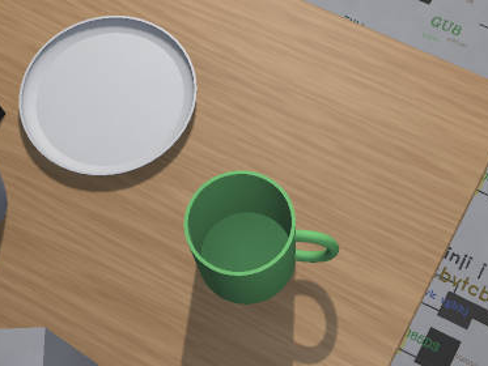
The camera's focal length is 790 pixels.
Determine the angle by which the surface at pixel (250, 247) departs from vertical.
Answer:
90°
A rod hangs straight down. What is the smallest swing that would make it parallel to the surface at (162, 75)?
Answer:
90°
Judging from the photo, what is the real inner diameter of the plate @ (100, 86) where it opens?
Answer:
0.168 m
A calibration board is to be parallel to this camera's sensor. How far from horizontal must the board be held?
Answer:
23°
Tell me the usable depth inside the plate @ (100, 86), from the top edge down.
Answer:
0.010 m
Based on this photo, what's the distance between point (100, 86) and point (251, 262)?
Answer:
0.235 m
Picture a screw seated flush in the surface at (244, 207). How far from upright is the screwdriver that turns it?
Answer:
88°
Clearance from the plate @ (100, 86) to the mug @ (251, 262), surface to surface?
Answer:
0.081 m
